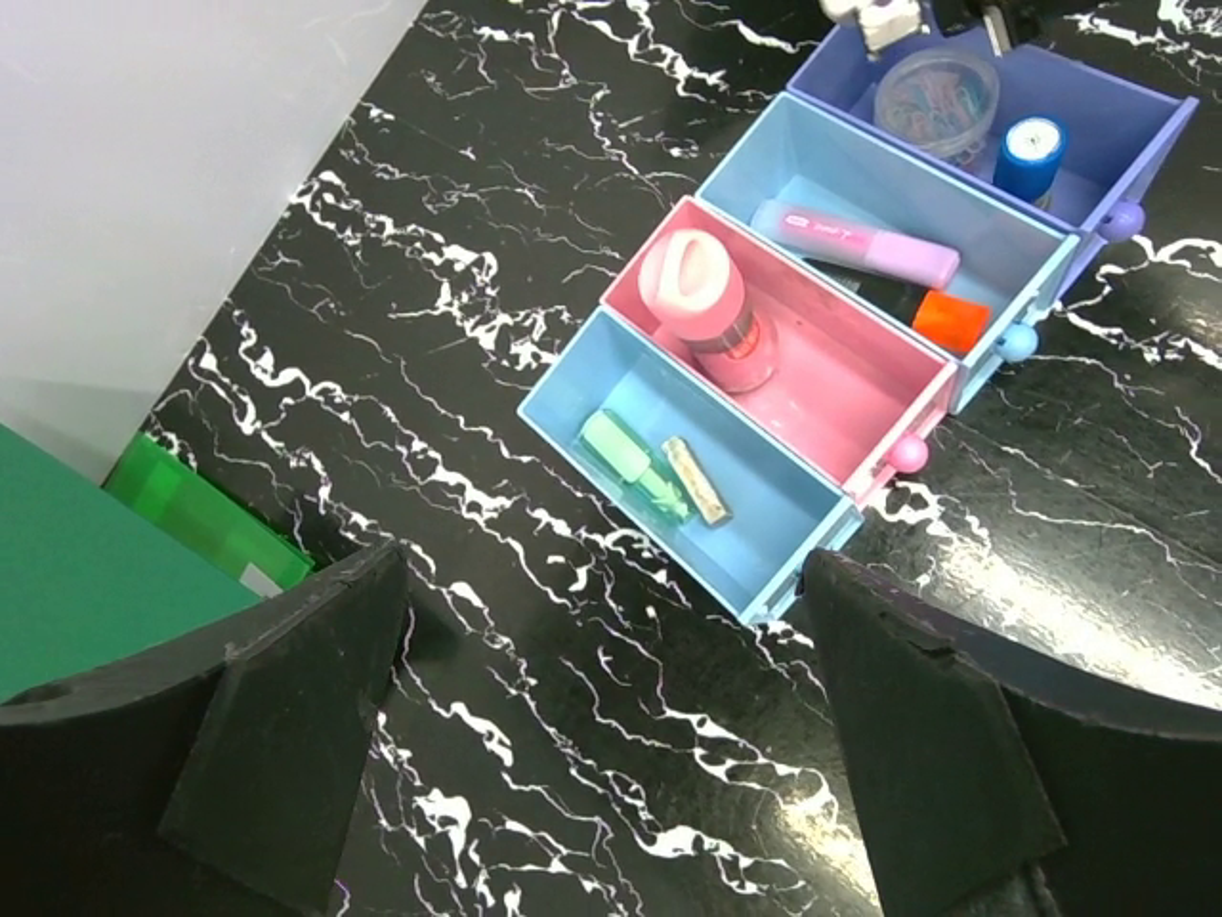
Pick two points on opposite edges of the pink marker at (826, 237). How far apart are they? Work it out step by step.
True size ~ 12.1 cm
Edge pixels: (752, 217), (955, 272)
Size in pixels = sqrt((955 - 752)**2 + (272 - 217)**2) = 210 px
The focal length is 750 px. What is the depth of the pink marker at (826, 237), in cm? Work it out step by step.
Depth = focal length * true size / size in pixels = 750 * 12.1 / 210 = 43.2 cm
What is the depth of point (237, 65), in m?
0.519
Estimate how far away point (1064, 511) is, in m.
0.367
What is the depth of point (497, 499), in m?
0.479
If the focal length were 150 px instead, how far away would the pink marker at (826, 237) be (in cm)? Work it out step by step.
Depth = focal length * true size / size in pixels = 150 * 12.1 / 210 = 8.6 cm
